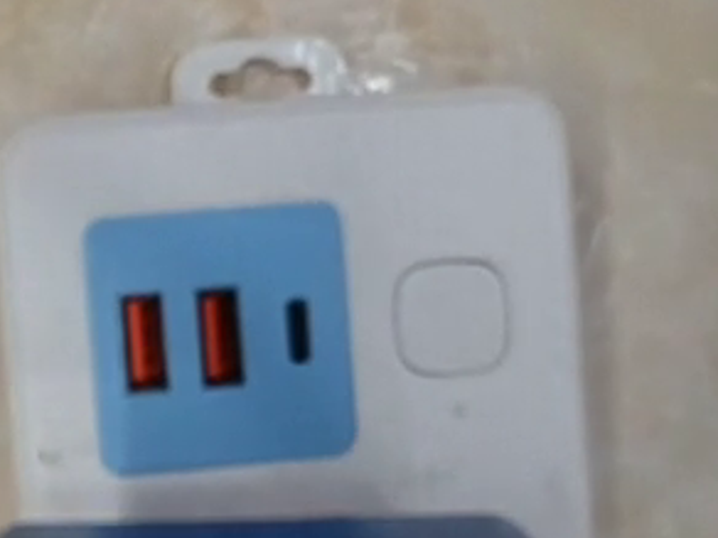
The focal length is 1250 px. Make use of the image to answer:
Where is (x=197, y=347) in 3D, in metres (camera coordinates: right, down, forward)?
(-0.021, 0.010, 0.161)

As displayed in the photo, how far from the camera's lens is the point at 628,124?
0.666 feet

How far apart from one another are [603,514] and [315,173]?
3.21 inches

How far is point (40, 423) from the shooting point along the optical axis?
159 mm

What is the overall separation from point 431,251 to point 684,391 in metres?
0.064

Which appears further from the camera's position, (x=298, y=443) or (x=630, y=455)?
(x=630, y=455)

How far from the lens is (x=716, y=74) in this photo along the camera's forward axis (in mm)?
206

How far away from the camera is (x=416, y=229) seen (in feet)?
0.543

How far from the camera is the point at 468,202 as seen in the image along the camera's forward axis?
16.7cm

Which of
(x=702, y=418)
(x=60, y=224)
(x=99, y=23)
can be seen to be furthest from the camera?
(x=702, y=418)

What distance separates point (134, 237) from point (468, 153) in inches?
1.79

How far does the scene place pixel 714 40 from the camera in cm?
20.6

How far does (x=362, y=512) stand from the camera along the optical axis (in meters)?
0.166

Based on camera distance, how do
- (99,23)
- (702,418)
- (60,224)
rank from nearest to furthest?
(60,224)
(99,23)
(702,418)

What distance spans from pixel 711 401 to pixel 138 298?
0.333 ft

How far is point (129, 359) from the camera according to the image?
0.159m

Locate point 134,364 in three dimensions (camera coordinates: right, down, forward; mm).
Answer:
(-29, 12, 160)

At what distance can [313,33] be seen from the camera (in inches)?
7.59

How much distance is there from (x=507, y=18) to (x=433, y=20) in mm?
12

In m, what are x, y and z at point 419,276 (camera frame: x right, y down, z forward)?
(0.008, 0.001, 0.166)

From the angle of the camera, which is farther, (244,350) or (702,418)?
(702,418)
